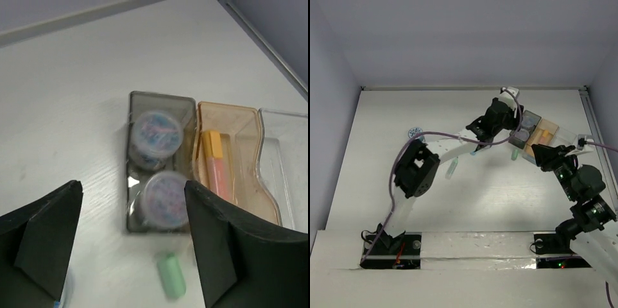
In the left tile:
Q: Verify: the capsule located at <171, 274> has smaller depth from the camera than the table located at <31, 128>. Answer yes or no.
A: yes
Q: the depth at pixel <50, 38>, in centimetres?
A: 37.4 centimetres
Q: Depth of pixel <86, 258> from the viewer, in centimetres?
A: 26.7 centimetres
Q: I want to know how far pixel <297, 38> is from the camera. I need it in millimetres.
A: 473 millimetres
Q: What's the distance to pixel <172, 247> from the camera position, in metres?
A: 0.294 metres
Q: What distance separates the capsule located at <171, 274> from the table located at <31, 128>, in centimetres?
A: 24.1 centimetres
